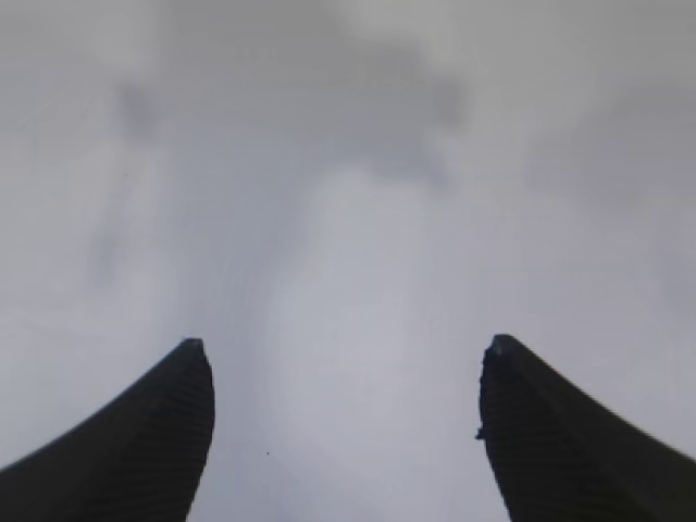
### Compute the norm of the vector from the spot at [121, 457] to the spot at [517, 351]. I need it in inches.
Approximately 2.9 in

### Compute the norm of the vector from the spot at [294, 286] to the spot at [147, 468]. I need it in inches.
Approximately 7.4 in

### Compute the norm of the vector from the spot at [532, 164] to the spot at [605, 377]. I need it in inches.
Approximately 4.6 in

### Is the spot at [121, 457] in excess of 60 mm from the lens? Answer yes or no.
Yes

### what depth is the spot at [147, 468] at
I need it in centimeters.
Approximately 8.3 cm

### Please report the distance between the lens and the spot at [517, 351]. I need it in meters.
Approximately 0.107 m

